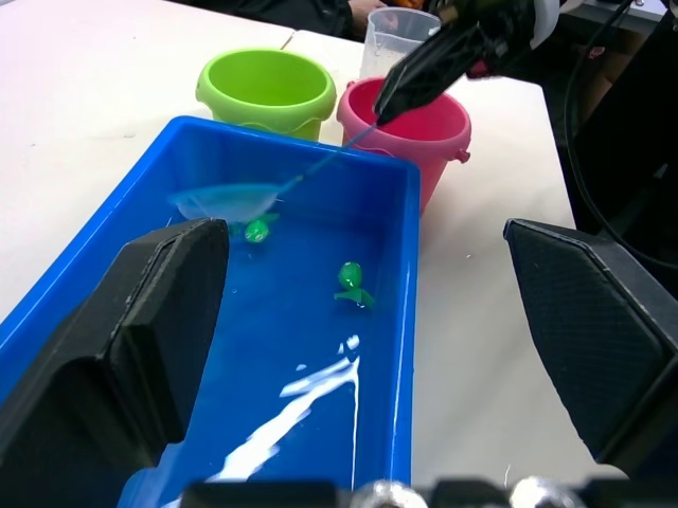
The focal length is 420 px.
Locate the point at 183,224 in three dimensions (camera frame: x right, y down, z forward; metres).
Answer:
(-0.031, -0.005, 0.084)

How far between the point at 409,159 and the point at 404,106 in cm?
3.8

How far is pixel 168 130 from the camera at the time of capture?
0.968 ft

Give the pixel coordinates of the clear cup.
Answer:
[397, 37]

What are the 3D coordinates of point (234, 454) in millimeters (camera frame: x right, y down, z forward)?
(-54, 108, 219)

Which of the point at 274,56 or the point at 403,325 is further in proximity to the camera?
the point at 274,56

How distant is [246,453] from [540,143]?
49.6 centimetres

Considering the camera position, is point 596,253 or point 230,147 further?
point 230,147

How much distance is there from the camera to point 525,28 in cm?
25.6

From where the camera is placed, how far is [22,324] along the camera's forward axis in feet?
0.601

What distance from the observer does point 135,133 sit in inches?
16.22

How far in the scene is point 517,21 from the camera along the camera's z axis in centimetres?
25.3

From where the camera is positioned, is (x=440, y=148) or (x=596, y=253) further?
(x=440, y=148)

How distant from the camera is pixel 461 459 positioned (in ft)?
0.775

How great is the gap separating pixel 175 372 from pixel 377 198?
0.887ft

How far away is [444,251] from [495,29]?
6.71 inches

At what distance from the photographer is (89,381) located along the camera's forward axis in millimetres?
56

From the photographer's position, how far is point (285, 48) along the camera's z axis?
25.04 inches
